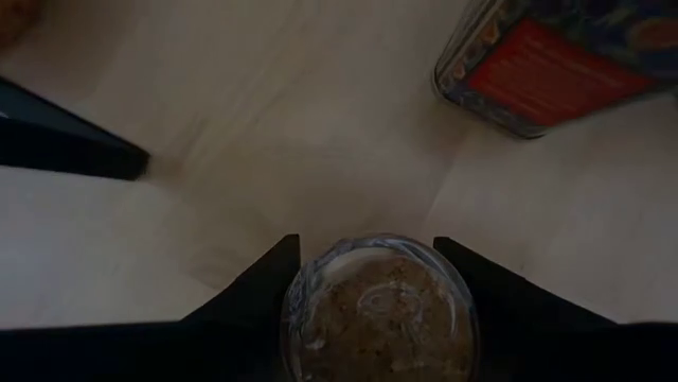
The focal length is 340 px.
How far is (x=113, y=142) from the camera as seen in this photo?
0.363 feet

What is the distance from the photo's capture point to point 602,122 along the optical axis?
126 millimetres

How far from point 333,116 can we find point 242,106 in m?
0.034

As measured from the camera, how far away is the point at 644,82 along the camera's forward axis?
0.226ft

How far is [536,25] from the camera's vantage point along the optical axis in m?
0.070

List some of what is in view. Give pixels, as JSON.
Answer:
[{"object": "clear round glass jar", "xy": [378, 317]}]

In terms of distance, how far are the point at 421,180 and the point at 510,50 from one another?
55 mm

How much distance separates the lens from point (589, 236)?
4.94 inches

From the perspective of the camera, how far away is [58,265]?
0.128 metres

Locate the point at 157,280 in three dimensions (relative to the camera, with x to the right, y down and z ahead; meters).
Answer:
(-0.069, 0.032, 0.127)

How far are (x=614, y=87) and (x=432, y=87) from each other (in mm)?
61

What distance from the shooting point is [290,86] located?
12.8 cm

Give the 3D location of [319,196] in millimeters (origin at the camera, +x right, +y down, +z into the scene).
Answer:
(-8, 1, 127)

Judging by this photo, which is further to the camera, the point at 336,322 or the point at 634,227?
the point at 634,227

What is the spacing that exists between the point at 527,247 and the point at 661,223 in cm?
5.0

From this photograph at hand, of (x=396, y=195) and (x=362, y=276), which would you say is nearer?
(x=362, y=276)

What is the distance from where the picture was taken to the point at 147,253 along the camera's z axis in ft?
0.418
